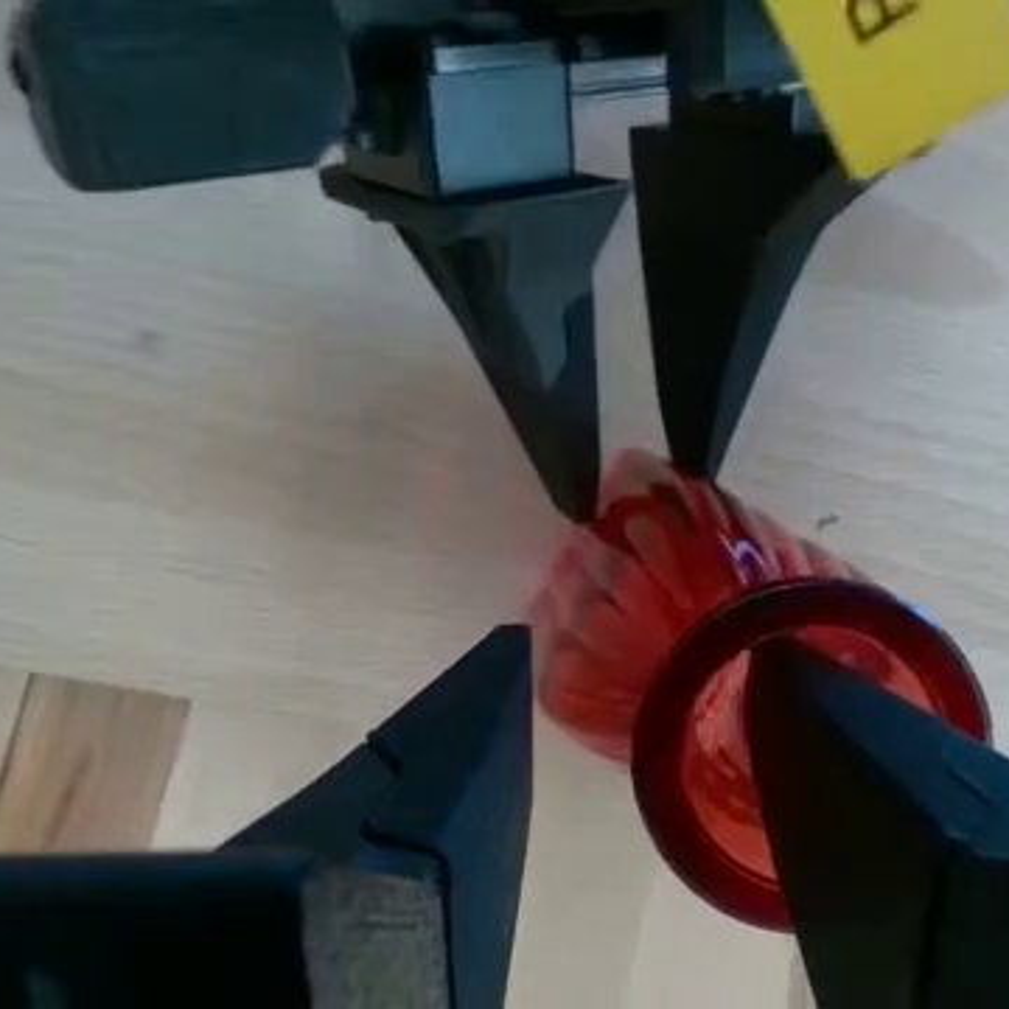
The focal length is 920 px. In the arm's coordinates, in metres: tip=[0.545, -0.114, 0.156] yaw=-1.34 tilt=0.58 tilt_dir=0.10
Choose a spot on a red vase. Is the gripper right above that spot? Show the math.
Red vase: pixel (685, 578)
Going straight down, the gripper lands at: (559, 682)
Error right in the picture ≈ 0.017 m
Error up in the picture ≈ 0.016 m
Picture right, in the arm's axes = (cos(yaw), sin(yaw)) = (cos(-1.34), sin(-1.34)) = (0.229, -0.973)
Picture up, in the arm's axes = (-sin(yaw), cos(yaw)) = (0.973, 0.229)
Move = error right × picture right + error up × picture up = 0.017 × (0.229, -0.973) + 0.016 × (0.973, 0.229) = (0.019, -0.013) m
Goal = tip + move = (0.545, -0.114) + (0.019, -0.013) = (0.564, -0.127) m
Length of the move = √(0.019² + (-0.013)²) = 0.023 m
Lined up (within 0.02 m)? 0.023 ≥ 0.02, so no
